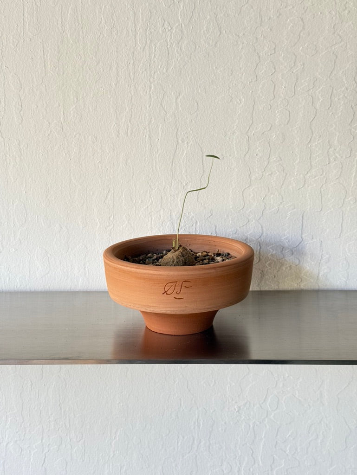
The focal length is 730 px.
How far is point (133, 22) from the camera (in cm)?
82.7
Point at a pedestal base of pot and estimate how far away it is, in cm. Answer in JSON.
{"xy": [179, 322], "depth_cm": 75.0}
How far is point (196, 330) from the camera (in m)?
0.763
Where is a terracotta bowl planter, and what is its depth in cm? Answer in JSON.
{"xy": [178, 284], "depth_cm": 70.6}
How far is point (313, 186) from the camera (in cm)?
85.5
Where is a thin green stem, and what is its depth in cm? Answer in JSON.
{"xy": [184, 197], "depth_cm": 84.3}
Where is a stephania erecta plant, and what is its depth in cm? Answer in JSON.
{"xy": [177, 248], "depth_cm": 77.9}
